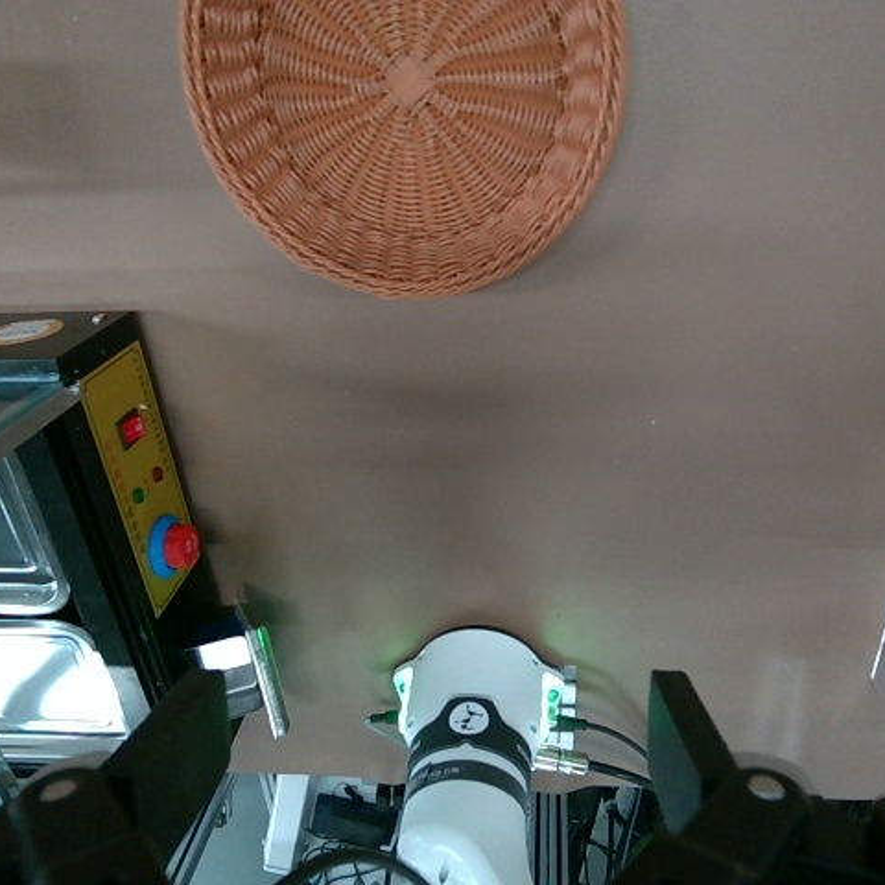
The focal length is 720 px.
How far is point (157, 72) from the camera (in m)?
0.53
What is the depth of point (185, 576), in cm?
68.8
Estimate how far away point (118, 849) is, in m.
0.09
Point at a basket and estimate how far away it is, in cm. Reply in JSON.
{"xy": [402, 139], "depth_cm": 52.9}
